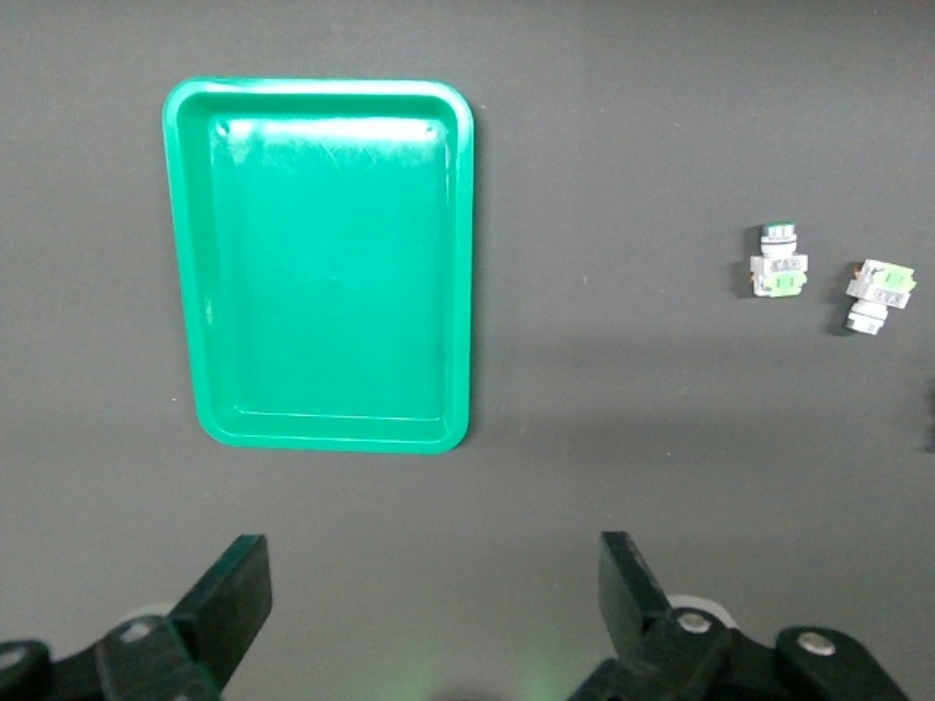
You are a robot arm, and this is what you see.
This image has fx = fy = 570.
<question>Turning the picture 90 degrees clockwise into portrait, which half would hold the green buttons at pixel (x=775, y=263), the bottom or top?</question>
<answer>Bottom.</answer>
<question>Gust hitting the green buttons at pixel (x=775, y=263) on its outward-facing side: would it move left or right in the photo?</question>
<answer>Left.</answer>
